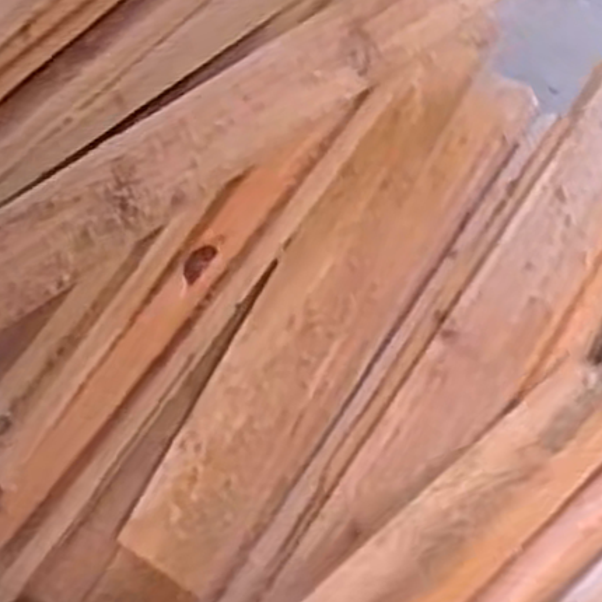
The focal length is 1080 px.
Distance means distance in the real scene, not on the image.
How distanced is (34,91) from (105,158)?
0.079 meters

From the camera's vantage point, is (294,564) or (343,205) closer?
(294,564)

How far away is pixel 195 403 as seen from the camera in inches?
27.62

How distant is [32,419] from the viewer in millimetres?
639

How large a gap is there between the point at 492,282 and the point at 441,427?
11.3cm

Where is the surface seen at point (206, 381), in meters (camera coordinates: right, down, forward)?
(-0.062, 0.053, 0.710)

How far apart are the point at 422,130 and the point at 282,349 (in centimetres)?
20.9

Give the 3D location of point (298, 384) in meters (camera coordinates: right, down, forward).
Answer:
(-0.002, 0.053, 0.696)

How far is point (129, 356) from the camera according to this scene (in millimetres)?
681

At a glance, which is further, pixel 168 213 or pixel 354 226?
pixel 354 226

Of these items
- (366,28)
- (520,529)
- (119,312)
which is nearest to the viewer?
(520,529)

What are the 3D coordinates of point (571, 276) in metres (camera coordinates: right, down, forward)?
(0.180, -0.017, 0.729)

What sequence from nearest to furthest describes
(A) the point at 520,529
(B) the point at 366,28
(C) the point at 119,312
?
(A) the point at 520,529, (C) the point at 119,312, (B) the point at 366,28

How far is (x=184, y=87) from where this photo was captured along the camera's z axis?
71.9 cm

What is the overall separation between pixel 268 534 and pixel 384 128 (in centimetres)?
30.6

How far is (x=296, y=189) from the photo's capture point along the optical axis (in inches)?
29.49

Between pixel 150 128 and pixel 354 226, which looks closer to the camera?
pixel 150 128

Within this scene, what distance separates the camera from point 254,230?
722mm

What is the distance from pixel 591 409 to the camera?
652 millimetres

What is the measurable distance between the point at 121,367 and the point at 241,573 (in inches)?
5.71

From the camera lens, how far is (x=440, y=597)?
0.565 meters

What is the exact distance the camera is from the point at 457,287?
29.06 inches

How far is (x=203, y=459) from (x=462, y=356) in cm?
17.9
